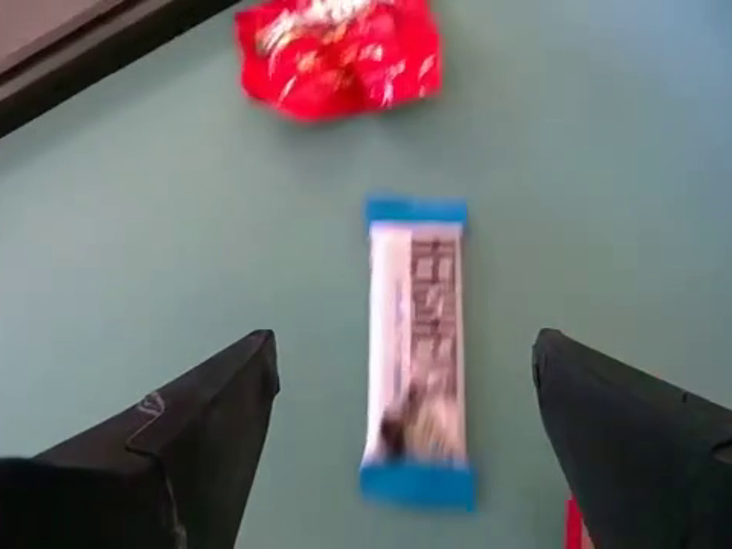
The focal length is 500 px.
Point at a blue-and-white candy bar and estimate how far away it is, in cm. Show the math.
Location: (418, 348)
Edges: (418, 205), (418, 507)
Span in pixels = 507 − 205 = 302 px
Real span ≈ 9.9 cm
Depth = focal length × real span ÷ span in pixels = 500 × 9.9 ÷ 302 = 16.4 cm
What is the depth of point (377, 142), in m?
0.187
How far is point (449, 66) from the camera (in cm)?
18.9
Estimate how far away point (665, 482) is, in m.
0.067
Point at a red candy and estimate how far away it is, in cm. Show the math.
Location: (336, 54)
Edges: (241, 61), (441, 61)
Span in pixels = 441 − 241 = 200 px
Real span ≈ 7.5 cm
Depth = focal length × real span ÷ span in pixels = 500 × 7.5 ÷ 200 = 18.8 cm
